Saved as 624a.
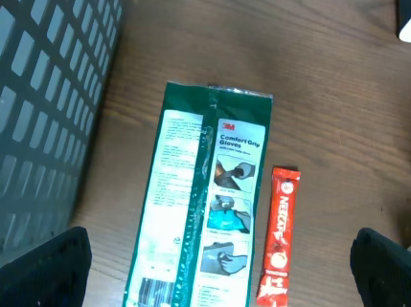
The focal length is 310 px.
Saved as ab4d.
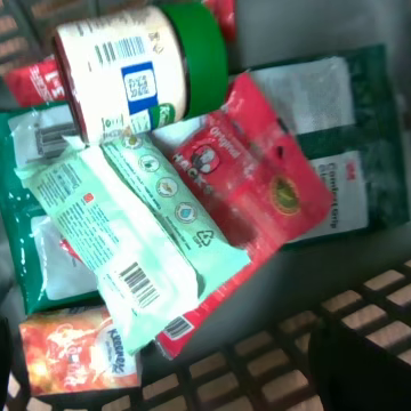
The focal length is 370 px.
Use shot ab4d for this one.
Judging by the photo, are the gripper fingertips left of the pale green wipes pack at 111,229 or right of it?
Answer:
Right
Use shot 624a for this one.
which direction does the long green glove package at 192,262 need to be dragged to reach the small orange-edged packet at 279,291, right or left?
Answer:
Right
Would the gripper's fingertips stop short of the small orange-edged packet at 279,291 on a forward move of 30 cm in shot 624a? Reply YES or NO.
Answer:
NO
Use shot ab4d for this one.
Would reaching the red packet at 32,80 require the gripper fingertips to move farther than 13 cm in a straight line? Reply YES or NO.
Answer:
YES
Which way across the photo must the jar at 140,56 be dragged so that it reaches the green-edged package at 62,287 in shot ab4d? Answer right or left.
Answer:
Left
